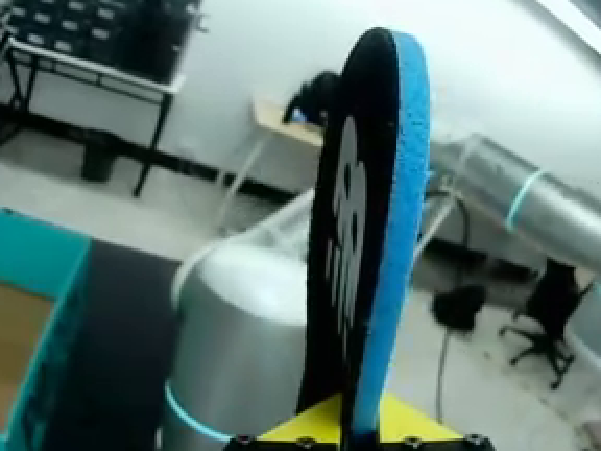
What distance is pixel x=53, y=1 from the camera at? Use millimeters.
Approximately 2160 millimeters.
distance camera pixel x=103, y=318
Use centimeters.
It's about 74.9 centimeters away.
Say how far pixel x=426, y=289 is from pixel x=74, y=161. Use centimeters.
roughly 278.3 centimeters
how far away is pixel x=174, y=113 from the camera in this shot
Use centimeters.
Pixel x=174, y=113 sits about 306.8 centimeters away.
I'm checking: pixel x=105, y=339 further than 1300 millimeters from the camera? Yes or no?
no
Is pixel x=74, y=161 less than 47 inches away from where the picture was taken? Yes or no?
no
